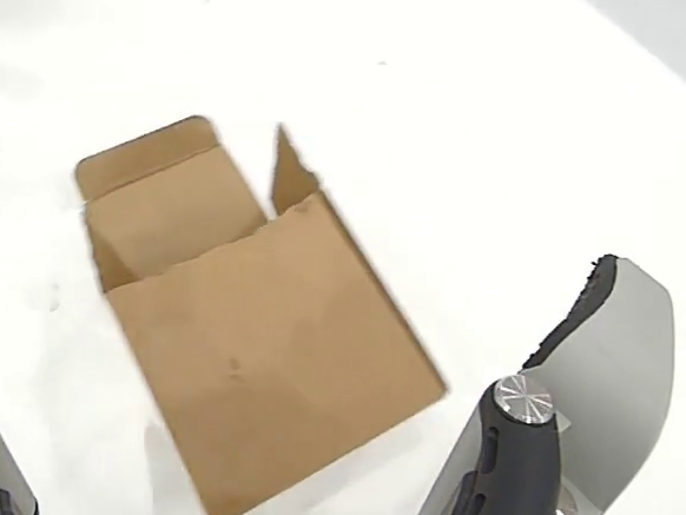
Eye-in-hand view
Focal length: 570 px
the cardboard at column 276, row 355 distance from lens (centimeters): 18.4
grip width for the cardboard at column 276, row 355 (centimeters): 8.2
